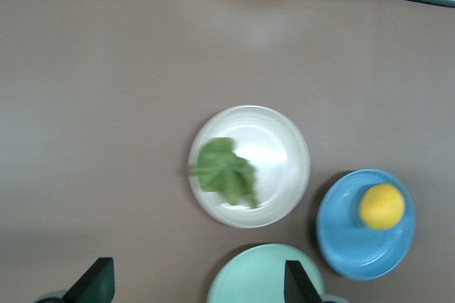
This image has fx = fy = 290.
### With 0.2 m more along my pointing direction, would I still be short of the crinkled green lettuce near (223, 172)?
Yes

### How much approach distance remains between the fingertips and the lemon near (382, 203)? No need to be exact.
About 0.31 m

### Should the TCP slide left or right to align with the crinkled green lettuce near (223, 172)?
Right

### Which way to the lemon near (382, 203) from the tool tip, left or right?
Right

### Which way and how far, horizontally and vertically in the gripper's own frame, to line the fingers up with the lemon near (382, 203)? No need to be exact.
Right 0.28 m, down 0.03 m

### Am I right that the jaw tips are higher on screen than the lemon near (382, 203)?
No

